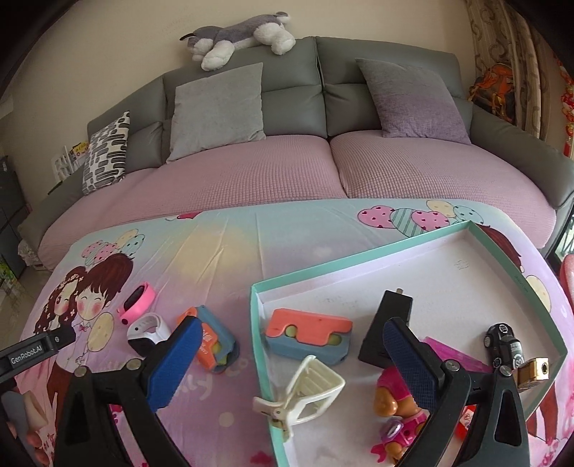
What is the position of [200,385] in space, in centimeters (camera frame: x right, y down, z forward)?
(-8.4, 12.2, 16.6)

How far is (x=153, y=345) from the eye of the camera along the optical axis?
177mm

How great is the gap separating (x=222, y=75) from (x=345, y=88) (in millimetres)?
507

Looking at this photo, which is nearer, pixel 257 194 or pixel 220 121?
pixel 257 194

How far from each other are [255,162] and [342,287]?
44.4 cm

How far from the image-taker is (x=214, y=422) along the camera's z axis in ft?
0.45

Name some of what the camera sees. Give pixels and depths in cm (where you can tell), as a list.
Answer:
- teal box (359, 260): 21.6 cm
- black block (389, 307): 15.5 cm
- plush dog (237, 36)
- white hair clip (305, 388): 12.2 cm
- black toy car (502, 341)
- grey sofa (323, 90): 74.7 cm

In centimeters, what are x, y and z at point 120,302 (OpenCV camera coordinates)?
(-24.4, 6.9, 24.1)

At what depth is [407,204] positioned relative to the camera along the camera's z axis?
0.32 metres

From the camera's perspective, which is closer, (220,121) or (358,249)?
(358,249)

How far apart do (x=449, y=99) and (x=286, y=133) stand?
0.71 metres

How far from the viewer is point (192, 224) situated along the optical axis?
0.35 meters

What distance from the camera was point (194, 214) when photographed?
0.39 m

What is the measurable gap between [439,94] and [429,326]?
0.91 metres

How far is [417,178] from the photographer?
1.305 ft

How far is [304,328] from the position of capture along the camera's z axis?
175mm

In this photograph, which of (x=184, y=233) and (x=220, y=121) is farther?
(x=220, y=121)

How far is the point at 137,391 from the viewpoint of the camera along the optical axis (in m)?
0.05
